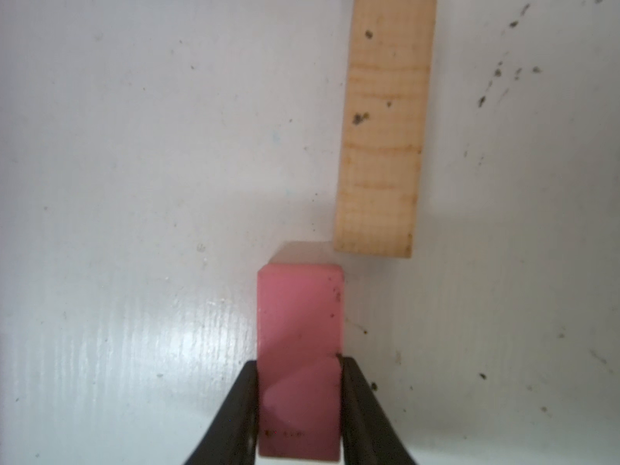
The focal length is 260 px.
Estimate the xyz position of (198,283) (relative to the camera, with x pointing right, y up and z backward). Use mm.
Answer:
(-46, -19, -103)

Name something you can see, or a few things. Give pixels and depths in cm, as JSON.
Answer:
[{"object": "light pink block", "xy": [300, 314], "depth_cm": 8.4}]

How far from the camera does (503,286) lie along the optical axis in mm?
105

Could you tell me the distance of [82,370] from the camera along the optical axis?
0.339ft

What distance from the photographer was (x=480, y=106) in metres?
0.102

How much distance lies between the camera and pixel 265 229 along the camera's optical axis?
0.102 meters

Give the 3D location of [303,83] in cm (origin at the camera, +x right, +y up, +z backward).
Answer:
(-0.3, 5.3, -9.9)

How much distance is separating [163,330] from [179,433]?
4.2 cm

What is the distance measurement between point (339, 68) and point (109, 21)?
92 mm

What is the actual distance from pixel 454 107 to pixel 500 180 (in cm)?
3.1

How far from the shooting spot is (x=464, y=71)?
0.101 metres

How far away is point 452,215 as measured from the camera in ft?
0.339

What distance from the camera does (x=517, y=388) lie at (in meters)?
0.108

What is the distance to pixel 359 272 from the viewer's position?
105mm

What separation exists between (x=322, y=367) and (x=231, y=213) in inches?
2.42
